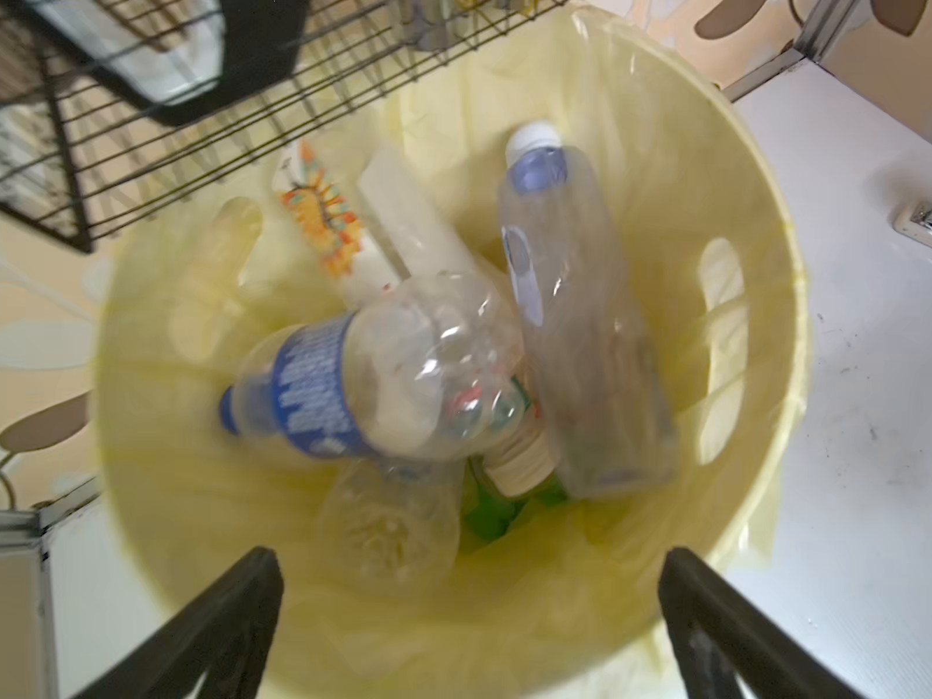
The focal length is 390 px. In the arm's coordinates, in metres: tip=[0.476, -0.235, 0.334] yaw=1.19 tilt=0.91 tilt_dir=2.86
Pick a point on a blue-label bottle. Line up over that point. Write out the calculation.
Blue-label bottle: at (349, 387)
Spot straight below the gripper: (513, 548)
Error right in the image ≈ -0.048 m
Error up in the image ≈ 0.053 m
Image right, in the arm's axes = (cos(yaw), sin(yaw)) = (cos(1.19), sin(1.19)) = (0.372, 0.928)
Image up, in the arm's axes = (-sin(yaw), cos(yaw)) = (-0.928, 0.372)
Move = error right * image right + error up * image up = -0.048 * (0.372, 0.928) + 0.053 * (-0.928, 0.372) = (-0.067, -0.025) m
Goal = tip + move = (0.476, -0.235) + (-0.067, -0.025) = (0.409, -0.260) m
Distance to move = sqrt((-0.067)^2 + (-0.025)^2) = 0.072 m
Lined up already (within 0.02 m)? 0.072 >= 0.02, so no
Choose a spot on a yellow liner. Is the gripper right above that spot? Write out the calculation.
Yellow liner: at (185, 484)
Spot straight below the gripper: (513, 548)
Error right in the image ≈ -0.122 m
Error up in the image ≈ 0.025 m
Image right, in the arm's axes = (cos(yaw), sin(yaw)) = (cos(1.19), sin(1.19)) = (0.372, 0.928)
Image up, in the arm's axes = (-sin(yaw), cos(yaw)) = (-0.928, 0.372)
Move = error right * image right + error up * image up = -0.122 * (0.372, 0.928) + 0.025 * (-0.928, 0.372) = (-0.069, -0.104) m
Goal = tip + move = (0.476, -0.235) + (-0.069, -0.104) = (0.407, -0.339) m
Distance to move = sqrt((-0.069)^2 + (-0.104)^2) = 0.125 m
Lined up (within 0.02 m)? 0.125 >= 0.02, so no
